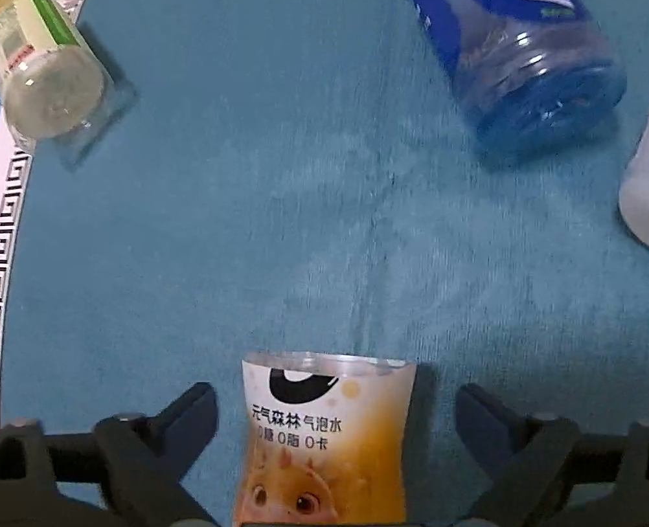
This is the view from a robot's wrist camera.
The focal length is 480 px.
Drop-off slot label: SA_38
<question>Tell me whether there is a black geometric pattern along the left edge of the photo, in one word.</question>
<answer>Yes</answer>
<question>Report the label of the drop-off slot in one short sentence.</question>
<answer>The drop-off slot is labelled SA_38.</answer>
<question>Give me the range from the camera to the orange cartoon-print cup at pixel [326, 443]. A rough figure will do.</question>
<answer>Approx. 0.13 m</answer>
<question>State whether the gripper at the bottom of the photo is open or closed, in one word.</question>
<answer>Open</answer>
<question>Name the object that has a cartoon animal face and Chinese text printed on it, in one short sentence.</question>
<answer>It is a drink container with an orange and white label.</answer>
